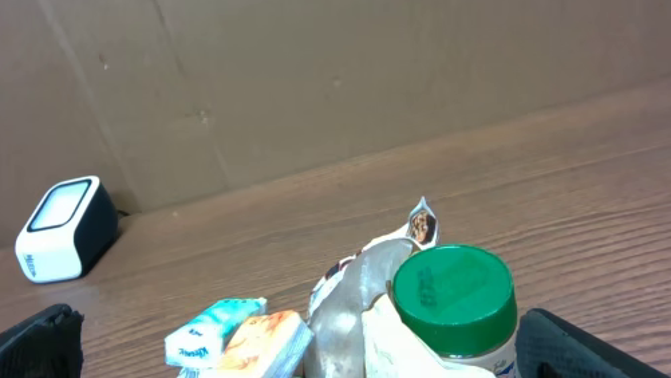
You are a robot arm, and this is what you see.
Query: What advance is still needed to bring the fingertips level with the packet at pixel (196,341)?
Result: 15.9 centimeters in the pointing direction.
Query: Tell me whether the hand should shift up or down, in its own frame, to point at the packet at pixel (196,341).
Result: It's down.
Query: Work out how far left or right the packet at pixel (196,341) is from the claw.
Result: 8.2 centimeters to the left, approximately.
